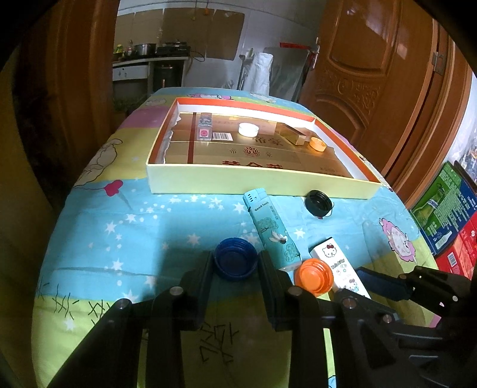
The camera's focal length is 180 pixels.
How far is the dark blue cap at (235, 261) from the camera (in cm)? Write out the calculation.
True size ≈ 3.0 cm
Endpoints: (235, 237), (235, 281)
Size in the image = 281 - 237 = 44 px
Distance = focal length × true size / size in the image = 180 × 3.0 / 44 = 12.3 cm
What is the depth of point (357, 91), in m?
0.56
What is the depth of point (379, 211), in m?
0.21
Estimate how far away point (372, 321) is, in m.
0.05
